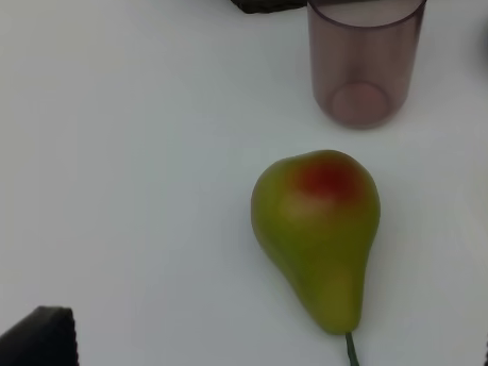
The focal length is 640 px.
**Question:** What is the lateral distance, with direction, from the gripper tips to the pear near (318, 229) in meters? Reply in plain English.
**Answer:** Laterally, the pear near (318, 229) lies away from the gripper tips by 0.024 metres right.

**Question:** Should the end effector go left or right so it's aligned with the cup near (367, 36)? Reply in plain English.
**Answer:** Measured against the claw, the cup near (367, 36) lies right.

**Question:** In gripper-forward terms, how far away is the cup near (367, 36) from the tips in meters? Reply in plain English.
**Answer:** Depth-wise, along the approach, the cup near (367, 36) lies in front of the fingers by 0.251 metres.

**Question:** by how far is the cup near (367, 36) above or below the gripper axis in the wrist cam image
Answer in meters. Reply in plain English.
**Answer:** The gripper's vertical error to the cup near (367, 36), expressed in its own frame, is 0.004 metres up.

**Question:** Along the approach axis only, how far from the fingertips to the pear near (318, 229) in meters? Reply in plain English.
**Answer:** Along the gripper's pointing direction, the pear near (318, 229) lies ahead of the fingertips by 0.192 metres.

